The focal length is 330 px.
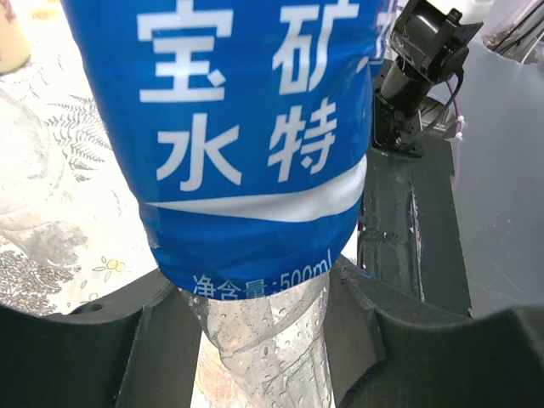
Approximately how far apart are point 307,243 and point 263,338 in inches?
1.29

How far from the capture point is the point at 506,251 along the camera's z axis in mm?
388

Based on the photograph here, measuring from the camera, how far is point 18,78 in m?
0.40

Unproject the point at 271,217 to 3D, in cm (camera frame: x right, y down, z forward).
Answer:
(0.1, 0.2, 6.1)

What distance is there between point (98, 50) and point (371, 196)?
38.3cm

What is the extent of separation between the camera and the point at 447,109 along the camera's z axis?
498mm

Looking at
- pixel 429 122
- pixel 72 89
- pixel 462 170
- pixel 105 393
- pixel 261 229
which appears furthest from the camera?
pixel 429 122

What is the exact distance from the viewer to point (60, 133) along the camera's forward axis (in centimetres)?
36.5

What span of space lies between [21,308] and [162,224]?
0.949 feet

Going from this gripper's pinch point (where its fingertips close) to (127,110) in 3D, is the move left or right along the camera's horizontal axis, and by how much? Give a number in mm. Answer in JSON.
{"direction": "left", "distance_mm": 19}

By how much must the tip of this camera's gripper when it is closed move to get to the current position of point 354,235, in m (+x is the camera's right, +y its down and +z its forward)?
(0.099, 0.013, 0.213)

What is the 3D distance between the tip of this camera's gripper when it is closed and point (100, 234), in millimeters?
226

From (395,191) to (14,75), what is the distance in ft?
1.59

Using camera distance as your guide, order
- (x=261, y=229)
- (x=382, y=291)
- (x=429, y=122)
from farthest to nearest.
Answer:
(x=429, y=122)
(x=382, y=291)
(x=261, y=229)

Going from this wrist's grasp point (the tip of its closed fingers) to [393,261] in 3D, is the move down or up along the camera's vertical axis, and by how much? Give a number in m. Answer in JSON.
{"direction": "down", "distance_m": 0.040}

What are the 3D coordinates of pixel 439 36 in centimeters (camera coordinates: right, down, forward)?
(19.1, -18.7, 36.2)

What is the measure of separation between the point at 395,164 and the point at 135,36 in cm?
43.2

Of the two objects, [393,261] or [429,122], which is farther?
[429,122]

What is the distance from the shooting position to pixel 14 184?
178 millimetres

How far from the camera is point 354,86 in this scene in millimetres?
57

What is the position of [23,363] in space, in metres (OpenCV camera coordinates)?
(-0.023, 0.015, 0.031)

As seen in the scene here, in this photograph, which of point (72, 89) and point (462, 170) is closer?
point (72, 89)

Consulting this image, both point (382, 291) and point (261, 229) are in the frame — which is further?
point (382, 291)

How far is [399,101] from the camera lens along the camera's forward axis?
1.498ft

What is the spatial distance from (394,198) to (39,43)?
0.50 metres

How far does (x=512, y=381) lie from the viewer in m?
0.03

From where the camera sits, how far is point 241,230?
2.36 inches
